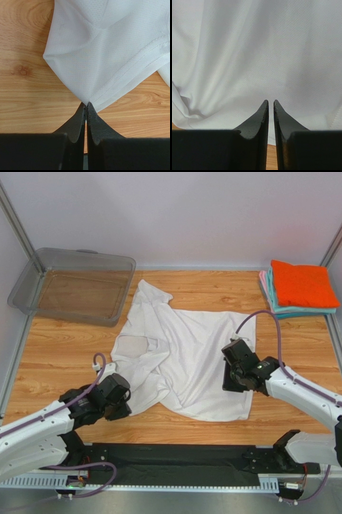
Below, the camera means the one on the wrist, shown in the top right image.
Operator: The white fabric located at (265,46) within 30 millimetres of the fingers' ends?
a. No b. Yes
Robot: a
